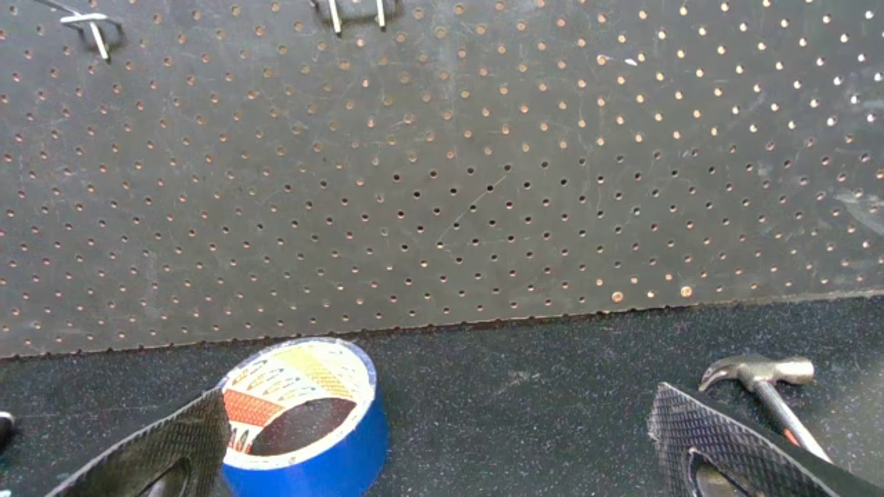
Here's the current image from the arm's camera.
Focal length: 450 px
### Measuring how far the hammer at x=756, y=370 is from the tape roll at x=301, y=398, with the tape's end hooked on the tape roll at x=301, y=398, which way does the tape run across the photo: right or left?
right

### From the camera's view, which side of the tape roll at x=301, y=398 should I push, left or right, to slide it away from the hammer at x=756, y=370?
right

